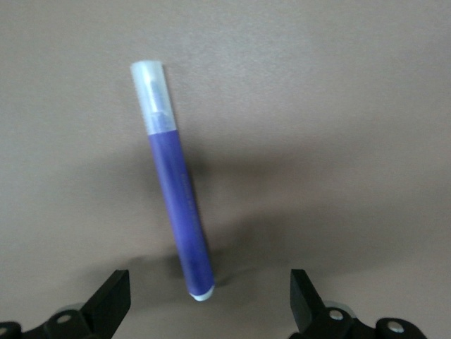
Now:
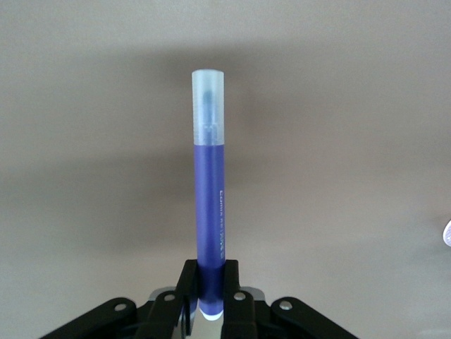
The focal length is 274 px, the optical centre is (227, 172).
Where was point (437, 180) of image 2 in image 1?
out of view
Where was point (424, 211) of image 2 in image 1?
out of view
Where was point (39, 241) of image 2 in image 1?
out of view
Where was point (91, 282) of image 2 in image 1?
out of view
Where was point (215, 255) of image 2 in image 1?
moved
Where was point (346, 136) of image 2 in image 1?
out of view
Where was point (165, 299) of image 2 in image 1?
on the gripper
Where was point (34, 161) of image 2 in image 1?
[34, 280]
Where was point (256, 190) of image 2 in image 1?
[440, 259]
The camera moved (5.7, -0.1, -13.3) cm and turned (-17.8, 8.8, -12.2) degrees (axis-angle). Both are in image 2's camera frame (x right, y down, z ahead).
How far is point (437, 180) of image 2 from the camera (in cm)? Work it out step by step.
Same point in image 1: out of view, so can't triangulate
Depth by eye ≈ 33.6 cm
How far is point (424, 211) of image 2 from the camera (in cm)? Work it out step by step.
Same point in image 1: out of view, so can't triangulate
Depth by eye ≈ 35.9 cm
